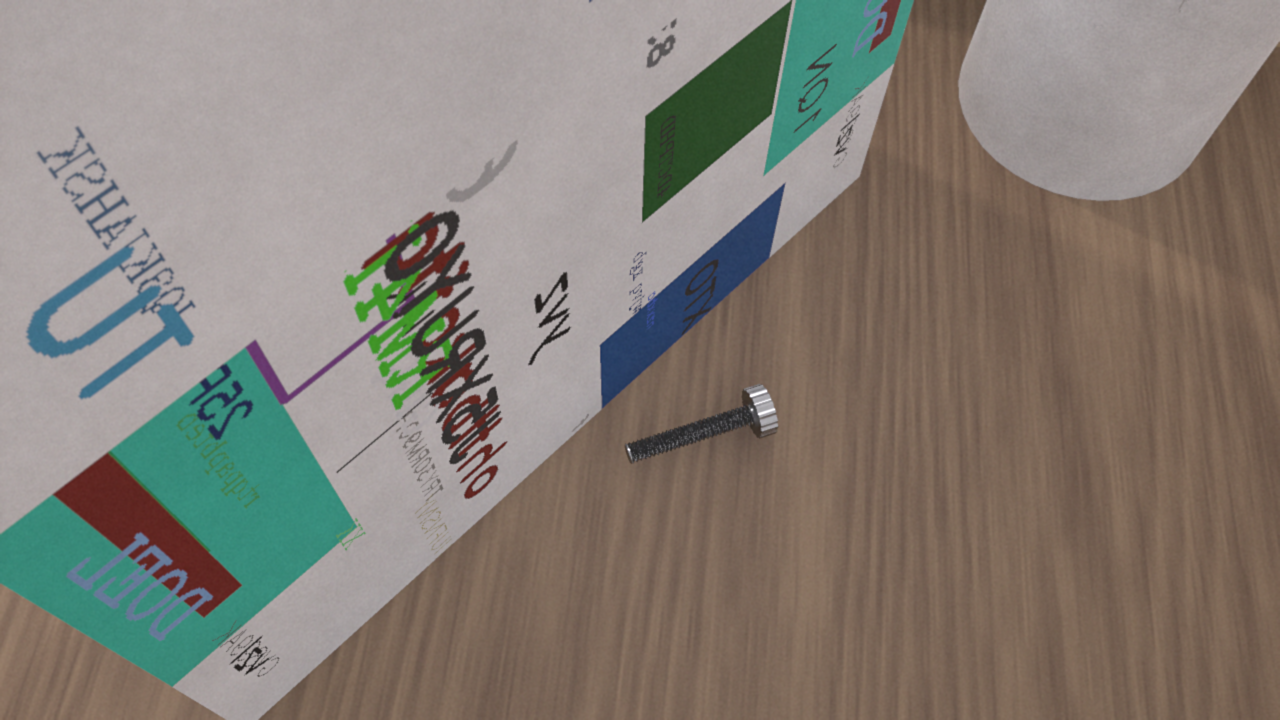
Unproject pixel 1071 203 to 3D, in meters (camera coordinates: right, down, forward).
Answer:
(0.113, -0.041, 0.299)

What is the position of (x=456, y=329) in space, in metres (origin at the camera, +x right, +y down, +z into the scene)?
(-0.030, -0.005, 0.187)

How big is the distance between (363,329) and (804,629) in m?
0.127

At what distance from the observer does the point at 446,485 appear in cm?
22.8

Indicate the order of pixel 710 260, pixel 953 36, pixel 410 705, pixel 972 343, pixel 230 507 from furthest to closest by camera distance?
pixel 953 36
pixel 972 343
pixel 710 260
pixel 410 705
pixel 230 507

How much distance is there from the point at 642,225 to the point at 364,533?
0.255ft

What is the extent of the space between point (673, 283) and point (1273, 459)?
0.482ft

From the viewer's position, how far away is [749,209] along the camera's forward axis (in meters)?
0.254

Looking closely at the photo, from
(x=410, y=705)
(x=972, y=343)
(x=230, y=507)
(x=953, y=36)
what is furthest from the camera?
(x=953, y=36)

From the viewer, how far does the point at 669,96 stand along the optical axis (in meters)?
0.189

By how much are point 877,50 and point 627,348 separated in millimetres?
85

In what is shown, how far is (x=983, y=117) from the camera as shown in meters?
0.301

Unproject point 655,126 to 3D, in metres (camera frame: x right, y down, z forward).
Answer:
(0.003, -0.039, 0.193)

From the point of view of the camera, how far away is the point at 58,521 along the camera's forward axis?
0.464 ft

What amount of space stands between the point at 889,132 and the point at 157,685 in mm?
224

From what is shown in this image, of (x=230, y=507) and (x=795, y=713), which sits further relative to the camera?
(x=795, y=713)

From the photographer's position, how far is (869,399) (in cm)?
27.1

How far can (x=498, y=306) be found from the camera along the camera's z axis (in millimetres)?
193

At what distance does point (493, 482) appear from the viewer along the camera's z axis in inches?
9.69

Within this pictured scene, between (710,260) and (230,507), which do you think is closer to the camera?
(230,507)

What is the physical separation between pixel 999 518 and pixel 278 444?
163 millimetres

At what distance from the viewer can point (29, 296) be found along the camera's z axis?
0.114 m

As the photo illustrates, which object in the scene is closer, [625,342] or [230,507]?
[230,507]
